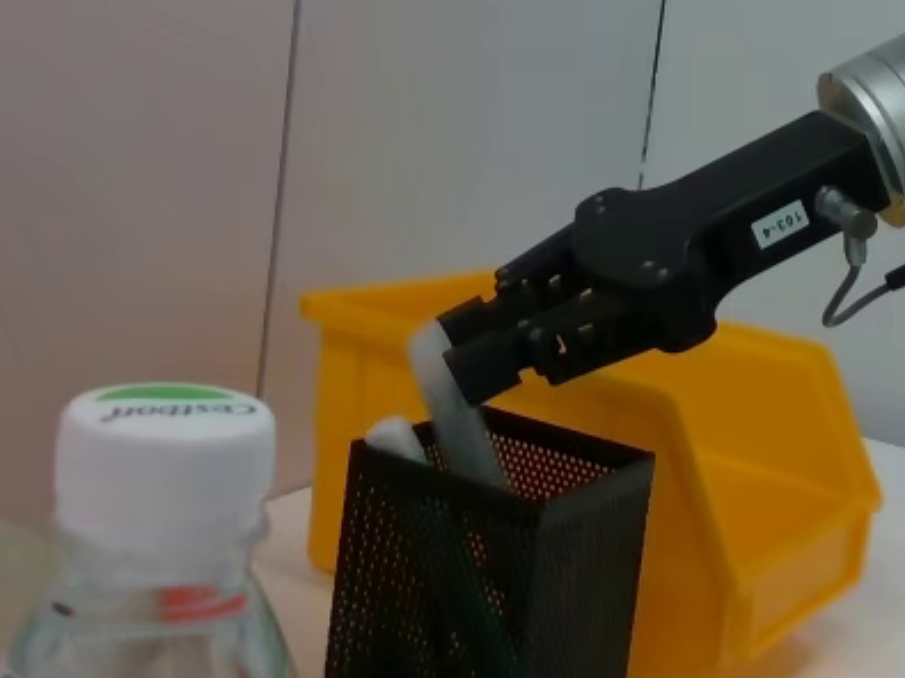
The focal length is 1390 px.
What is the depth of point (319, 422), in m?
0.591
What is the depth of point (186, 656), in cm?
21.7
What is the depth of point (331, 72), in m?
0.670
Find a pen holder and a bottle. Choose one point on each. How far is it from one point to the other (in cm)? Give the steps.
Pen holder: at (484, 601), depth ~ 41.0 cm
Bottle: at (154, 635), depth ~ 21.3 cm
Gap in the image plane ~ 6.0 cm
Depth gap = 41.0 - 21.3 = 19.7 cm
Distance = sqrt(gap in the image plane**2 + depth gap**2) = sqrt(6.0**2 + 19.7**2) = 20.6 cm
